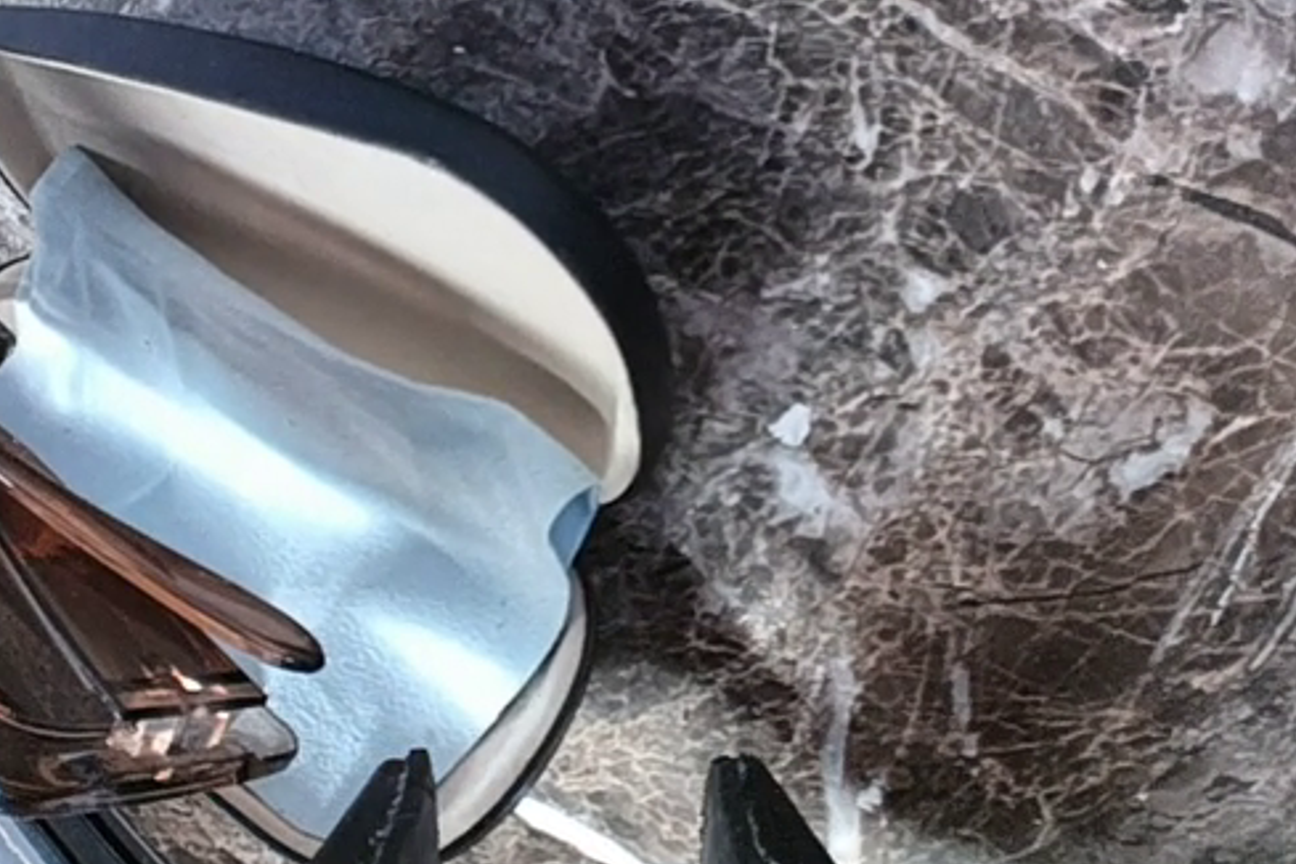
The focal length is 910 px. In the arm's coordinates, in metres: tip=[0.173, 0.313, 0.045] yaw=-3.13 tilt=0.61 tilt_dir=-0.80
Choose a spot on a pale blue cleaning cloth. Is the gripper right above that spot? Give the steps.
Pale blue cleaning cloth: pixel (406, 515)
Going straight down, the gripper lands at: (678, 689)
Gap right in the image ≈ -0.035 m
Gap up in the image ≈ 0.026 m
Image right, in the arm's axes = (cos(yaw), sin(yaw)) = (cos(-3.13), sin(-3.13)) = (-1.000, -0.012)
Image up, in the arm's axes = (-sin(yaw), cos(yaw)) = (0.012, -1.000)
Move = gap right × image right + gap up × image up = -0.035 × (-1.000, -0.012) + 0.026 × (0.012, -1.000) = (0.035, -0.026) m
New position = tip + move = (0.173, 0.313) + (0.035, -0.026) = (0.208, 0.287) m
Distance to move = √(0.035² + (-0.026)²) = 0.044 m
Lined up (within 0.02 m)? 0.044 ≥ 0.02, so no
